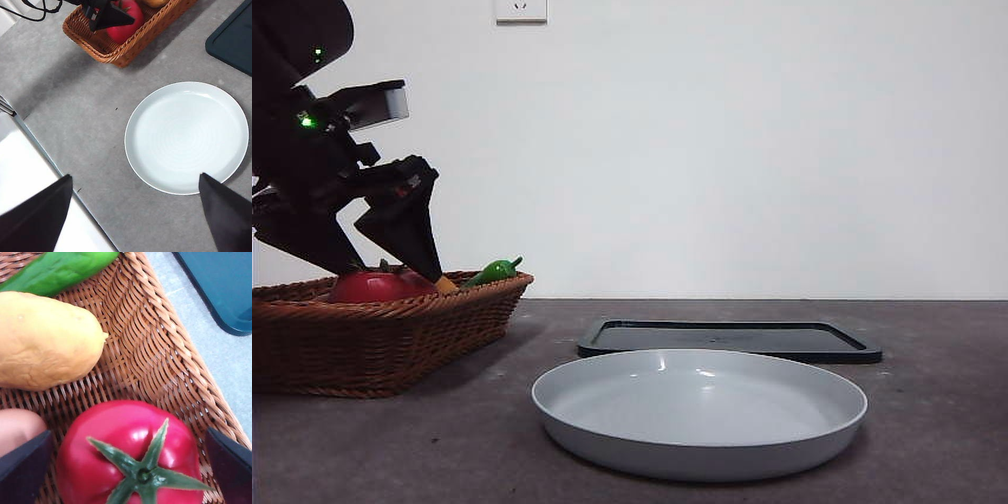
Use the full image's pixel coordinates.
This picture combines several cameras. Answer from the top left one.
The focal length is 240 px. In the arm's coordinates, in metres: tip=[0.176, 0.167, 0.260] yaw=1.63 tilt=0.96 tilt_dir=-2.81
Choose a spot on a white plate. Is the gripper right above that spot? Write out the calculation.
White plate: pixel (187, 136)
Where the gripper would land: (200, 235)
Error right in the image ≈ 0.001 m
Error up in the image ≈ 0.140 m
Image right, in the arm's axes = (cos(yaw), sin(yaw)) = (cos(1.63), sin(1.63)) = (-0.059, 0.998)
Image up, in the arm's axes = (-sin(yaw), cos(yaw)) = (-0.998, -0.059)
Move = error right × image right + error up × image up = 0.001 × (-0.059, 0.998) + 0.140 × (-0.998, -0.059) = (-0.140, -0.007) m
New position = tip + move = (0.176, 0.167) + (-0.140, -0.007) = (0.036, 0.160) m
Distance to move = √((-0.140)² + (-0.007)²) = 0.140 m
Lined up (within 0.02 m)? 0.140 ≥ 0.02, so no
